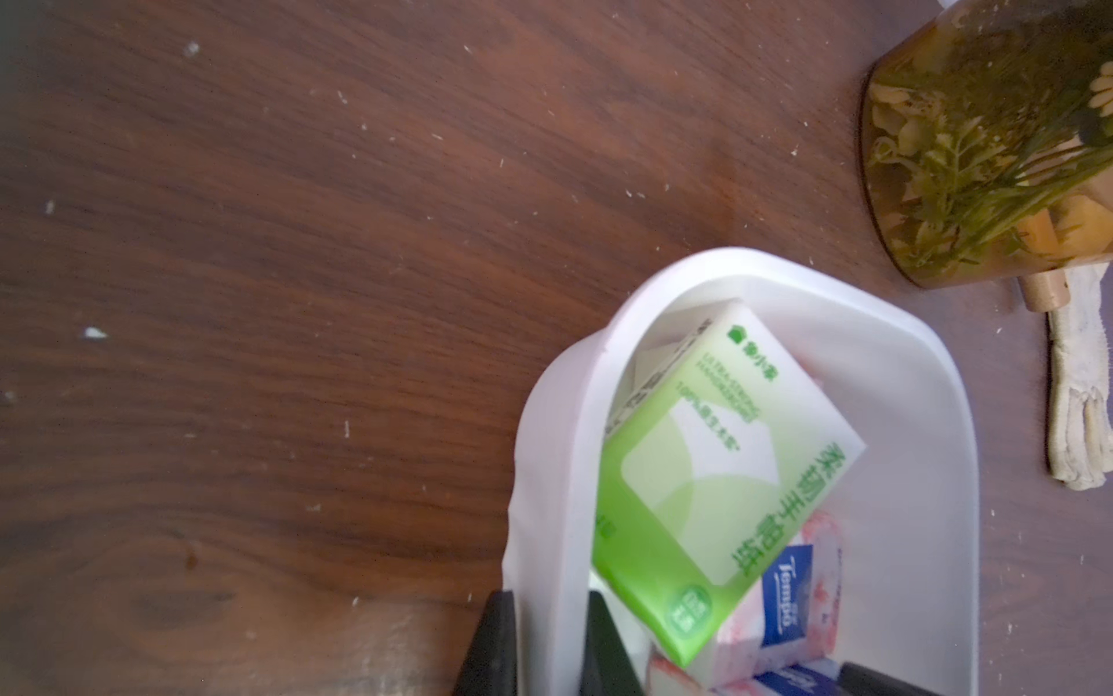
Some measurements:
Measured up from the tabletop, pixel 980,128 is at 0.047 m.
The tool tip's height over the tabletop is 0.039 m.
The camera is 0.126 m above the tabletop.
